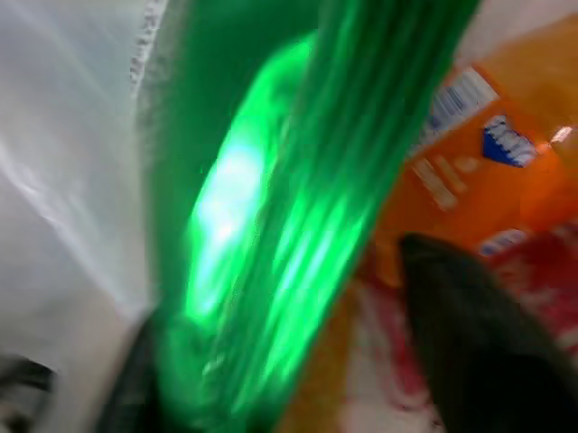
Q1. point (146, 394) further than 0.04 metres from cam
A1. Yes

